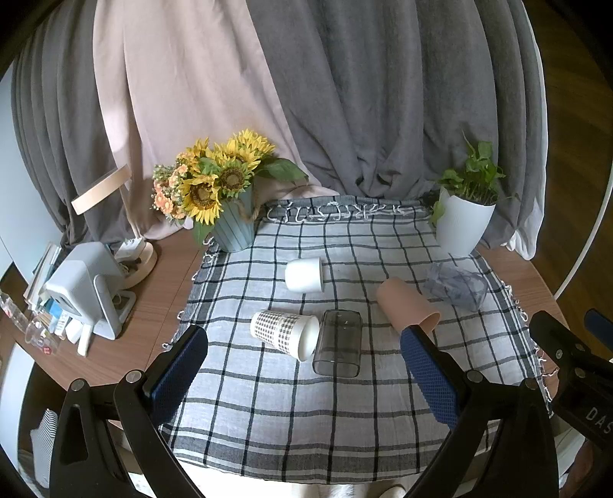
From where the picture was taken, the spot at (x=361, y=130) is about 0.487 meters away.
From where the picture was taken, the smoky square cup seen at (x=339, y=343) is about 0.370 meters away.
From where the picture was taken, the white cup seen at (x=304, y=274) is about 0.420 meters away.
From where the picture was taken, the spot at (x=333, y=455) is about 0.234 meters away.
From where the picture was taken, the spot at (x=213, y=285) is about 0.492 meters away.
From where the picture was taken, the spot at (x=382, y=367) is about 0.327 meters away.
